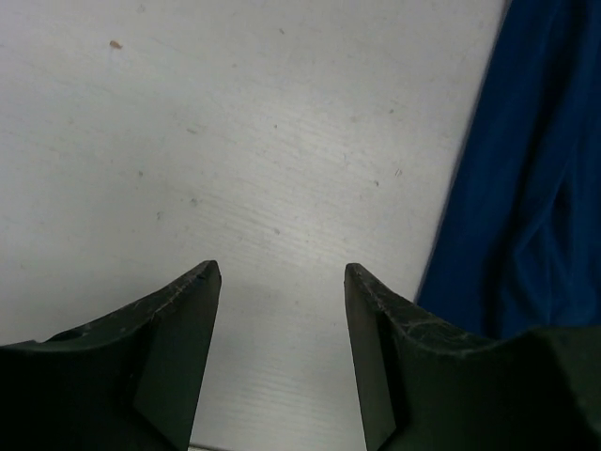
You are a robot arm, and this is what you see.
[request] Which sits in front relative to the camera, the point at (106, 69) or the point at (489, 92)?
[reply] the point at (106, 69)
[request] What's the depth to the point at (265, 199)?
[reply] roughly 0.235 m
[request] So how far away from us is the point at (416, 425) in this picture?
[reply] roughly 0.068 m
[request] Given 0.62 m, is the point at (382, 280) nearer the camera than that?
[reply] yes
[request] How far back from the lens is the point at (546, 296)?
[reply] roughly 0.261 m
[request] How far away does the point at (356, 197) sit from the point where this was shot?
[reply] roughly 0.252 m
